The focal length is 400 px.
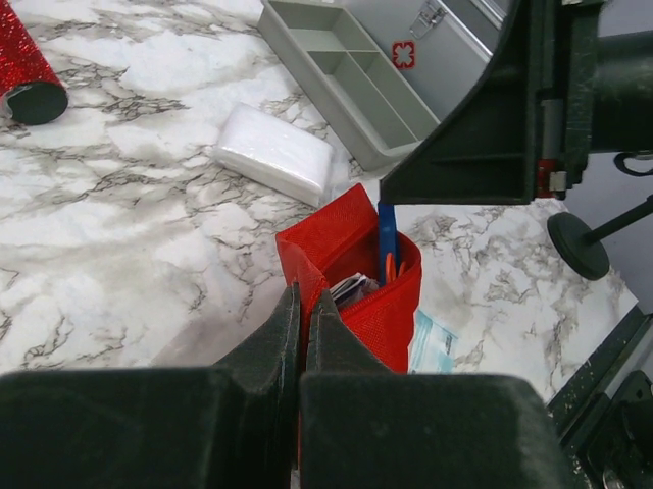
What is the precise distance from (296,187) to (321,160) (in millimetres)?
40

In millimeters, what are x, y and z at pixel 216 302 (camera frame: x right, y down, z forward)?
(-76, 36, 269)

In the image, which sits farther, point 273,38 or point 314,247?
point 273,38

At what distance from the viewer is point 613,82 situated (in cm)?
17.7

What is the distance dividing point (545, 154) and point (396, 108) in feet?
1.14

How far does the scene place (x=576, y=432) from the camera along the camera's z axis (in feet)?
1.25

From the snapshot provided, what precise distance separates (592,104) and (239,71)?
13.06 inches

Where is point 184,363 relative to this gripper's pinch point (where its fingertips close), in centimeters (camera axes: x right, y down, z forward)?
(-8.1, 5.0, 9.0)

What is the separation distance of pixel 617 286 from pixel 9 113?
73.0cm

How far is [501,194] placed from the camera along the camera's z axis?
209 millimetres

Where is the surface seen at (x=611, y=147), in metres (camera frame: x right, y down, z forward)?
(0.138, -0.050, 0.193)

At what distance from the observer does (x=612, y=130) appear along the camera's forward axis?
0.19 metres

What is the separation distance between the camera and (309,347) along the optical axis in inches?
3.60

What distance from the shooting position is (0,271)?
217mm

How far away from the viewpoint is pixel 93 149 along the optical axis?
0.28m

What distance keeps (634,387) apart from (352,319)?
46.6 centimetres

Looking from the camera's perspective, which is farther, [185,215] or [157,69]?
[157,69]

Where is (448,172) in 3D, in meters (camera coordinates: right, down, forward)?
(0.065, -0.042, 0.217)

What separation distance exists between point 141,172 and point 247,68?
0.620ft

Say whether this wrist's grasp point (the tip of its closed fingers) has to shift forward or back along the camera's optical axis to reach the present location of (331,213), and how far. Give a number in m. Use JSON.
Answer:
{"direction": "forward", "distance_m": 0.088}

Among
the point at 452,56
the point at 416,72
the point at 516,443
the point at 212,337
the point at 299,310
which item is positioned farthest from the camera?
the point at 416,72

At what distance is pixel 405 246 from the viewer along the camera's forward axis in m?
0.24

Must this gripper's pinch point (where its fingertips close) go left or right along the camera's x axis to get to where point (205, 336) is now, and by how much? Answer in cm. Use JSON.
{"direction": "left", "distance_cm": 7.2}

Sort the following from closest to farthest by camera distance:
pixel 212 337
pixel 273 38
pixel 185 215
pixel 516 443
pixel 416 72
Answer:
pixel 516 443 → pixel 212 337 → pixel 185 215 → pixel 273 38 → pixel 416 72

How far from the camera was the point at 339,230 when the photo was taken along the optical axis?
0.23 m

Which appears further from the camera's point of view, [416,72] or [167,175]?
[416,72]

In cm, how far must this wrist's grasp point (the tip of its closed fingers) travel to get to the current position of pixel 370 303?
3.8
